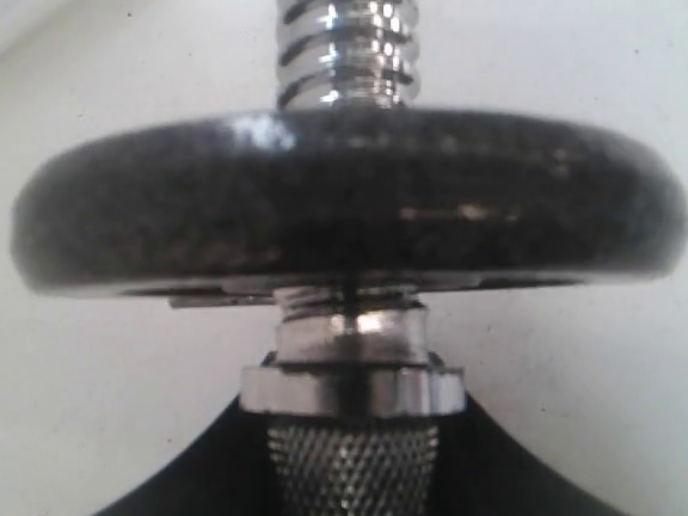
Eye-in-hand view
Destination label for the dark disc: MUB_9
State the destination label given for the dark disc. The destination label for the dark disc is MUB_9.
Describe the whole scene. A shiny metal threaded bar runs vertically through a thick, dark, rounded disc that looks like a weight plate. Below the disc are a silver collar and a knurled metal grip, with dark shapes on either side near the bottom edge. The background is a plain, pale surface.
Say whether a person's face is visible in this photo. No, none is visible.
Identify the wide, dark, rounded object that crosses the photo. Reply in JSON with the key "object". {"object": "weight plate-like disc"}
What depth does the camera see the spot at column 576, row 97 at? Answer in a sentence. It's about 0.154 m away.
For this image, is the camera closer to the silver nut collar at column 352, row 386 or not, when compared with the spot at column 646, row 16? yes
